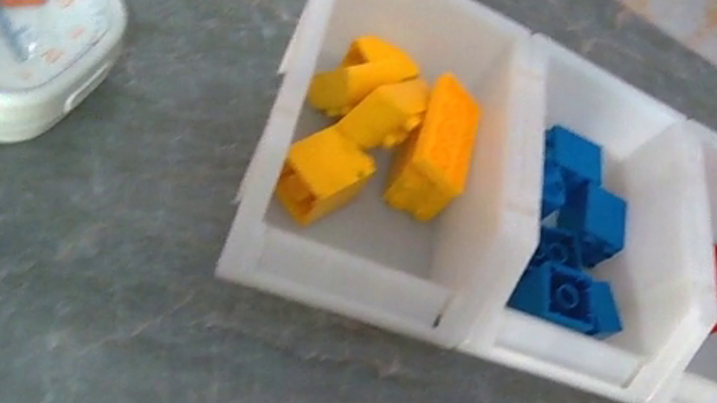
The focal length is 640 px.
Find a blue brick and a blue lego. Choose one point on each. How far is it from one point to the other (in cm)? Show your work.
Blue brick: pixel (551, 292), depth ≈ 34.9 cm
Blue lego: pixel (593, 214), depth ≈ 39.6 cm
Offset in the image plane ≈ 5.8 cm
Depth offset = 39.6 − 34.9 = 4.7 cm
Straight-line distance = √(offset in the image plane² + depth offset²) = √(5.8² + 4.7²) = 7.5 cm
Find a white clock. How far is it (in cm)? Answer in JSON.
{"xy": [28, 20], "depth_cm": 27.2}
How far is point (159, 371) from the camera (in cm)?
27.5
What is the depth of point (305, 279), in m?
0.28
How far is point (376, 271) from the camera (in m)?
0.29
